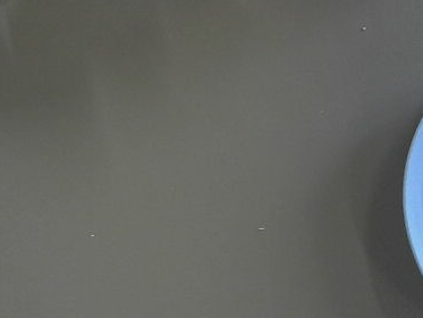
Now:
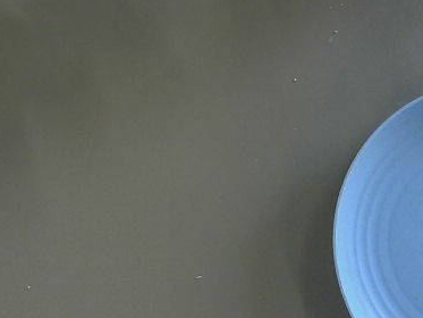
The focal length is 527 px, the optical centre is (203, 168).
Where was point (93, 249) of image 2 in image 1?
[156, 200]
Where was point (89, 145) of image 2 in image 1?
[152, 98]
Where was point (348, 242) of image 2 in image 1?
[417, 196]
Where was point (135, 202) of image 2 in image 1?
[198, 154]
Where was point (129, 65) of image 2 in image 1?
[192, 16]
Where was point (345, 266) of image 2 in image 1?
[414, 220]
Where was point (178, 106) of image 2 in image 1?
[242, 57]
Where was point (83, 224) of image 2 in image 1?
[146, 175]
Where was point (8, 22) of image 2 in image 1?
out of view
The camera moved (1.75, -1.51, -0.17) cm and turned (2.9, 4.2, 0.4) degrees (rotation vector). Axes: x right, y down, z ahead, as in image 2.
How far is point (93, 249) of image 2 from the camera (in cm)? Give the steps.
Match in image 1: (156, 200)
Lens distortion: small
With the camera's turn undone = (156, 200) rotated by (-2.9, -4.2, -0.4) degrees = (117, 228)
Shift in x = 117 − 93 = 24 px
Pixels from centre = 117 − 203 = -86 px
Depth = (focal length × move right − pixels from centre × move ahead) / shift = (527 × 1.75 − (-86) × (-0.17)) / 24 = (922.25 − 14.62) / 24 = 907.63 / 24 = 37.8 cm
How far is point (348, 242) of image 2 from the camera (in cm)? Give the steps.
Match in image 1: (417, 196)
Lens distortion: small
With the camera's turn undone = (417, 196) rotated by (-2.9, -4.2, -0.4) degrees = (374, 220)
Shift in x = 374 − 348 = 26 px
Pixels from centre = 374 − 203 = 171 px
Depth = (focal length × move right − pixels from centre × move ahead) / shift = (527 × 1.75 − 171 × (-0.17)) / 26 = (922.25 − (-29.07)) / 26 = 951.32 / 26 = 36.6 cm
